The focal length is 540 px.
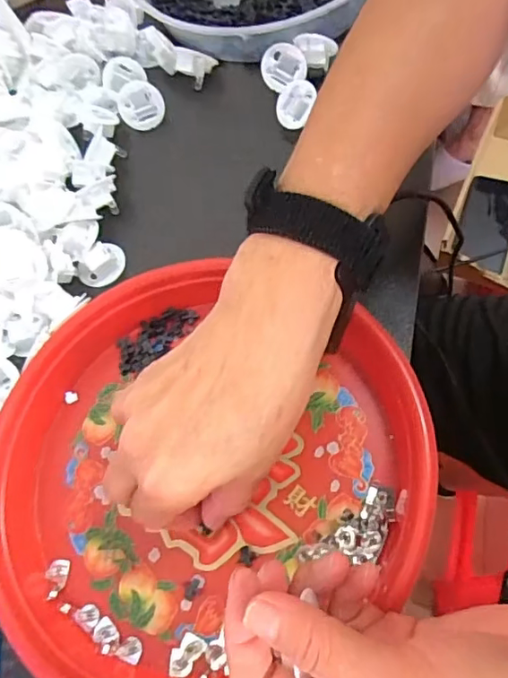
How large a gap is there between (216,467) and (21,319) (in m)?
0.201

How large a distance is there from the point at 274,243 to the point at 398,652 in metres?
0.158

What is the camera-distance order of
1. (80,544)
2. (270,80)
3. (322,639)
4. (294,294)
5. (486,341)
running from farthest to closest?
(486,341) > (270,80) > (80,544) > (294,294) > (322,639)

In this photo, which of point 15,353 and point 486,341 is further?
point 486,341

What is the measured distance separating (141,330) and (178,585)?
0.503ft

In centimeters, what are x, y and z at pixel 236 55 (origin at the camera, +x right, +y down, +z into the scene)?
(-1.1, -22.5, 43.5)

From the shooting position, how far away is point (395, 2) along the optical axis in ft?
0.737

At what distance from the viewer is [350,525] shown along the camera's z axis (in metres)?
0.280

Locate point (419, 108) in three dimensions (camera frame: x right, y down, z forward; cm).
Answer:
(7.3, -9.9, 22.7)

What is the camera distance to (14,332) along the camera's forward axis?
0.365 metres

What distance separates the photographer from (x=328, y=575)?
0.704 ft

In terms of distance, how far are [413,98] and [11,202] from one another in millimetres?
296

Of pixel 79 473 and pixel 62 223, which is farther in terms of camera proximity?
pixel 62 223

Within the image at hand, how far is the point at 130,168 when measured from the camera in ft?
1.373

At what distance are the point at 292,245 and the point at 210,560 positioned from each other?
178mm

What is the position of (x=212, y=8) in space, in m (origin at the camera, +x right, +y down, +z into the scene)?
(-0.031, -0.274, 0.459)

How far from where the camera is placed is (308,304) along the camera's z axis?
215 millimetres

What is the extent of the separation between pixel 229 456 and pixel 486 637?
0.388 ft

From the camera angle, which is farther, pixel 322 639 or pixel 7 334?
pixel 7 334

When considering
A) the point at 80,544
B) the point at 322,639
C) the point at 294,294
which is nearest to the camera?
the point at 322,639

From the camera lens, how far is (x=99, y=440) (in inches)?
13.10

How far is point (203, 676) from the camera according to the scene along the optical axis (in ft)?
0.877

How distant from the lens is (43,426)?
33.9 cm
